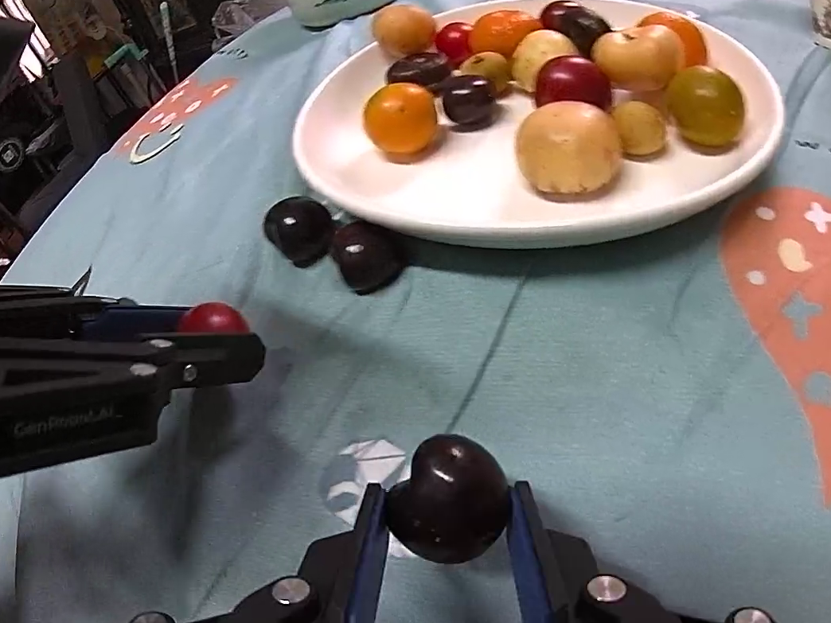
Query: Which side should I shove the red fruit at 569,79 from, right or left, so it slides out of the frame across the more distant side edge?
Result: right
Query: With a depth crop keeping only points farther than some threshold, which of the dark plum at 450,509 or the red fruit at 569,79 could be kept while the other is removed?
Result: the red fruit
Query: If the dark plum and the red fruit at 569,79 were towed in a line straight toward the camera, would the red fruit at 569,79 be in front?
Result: no
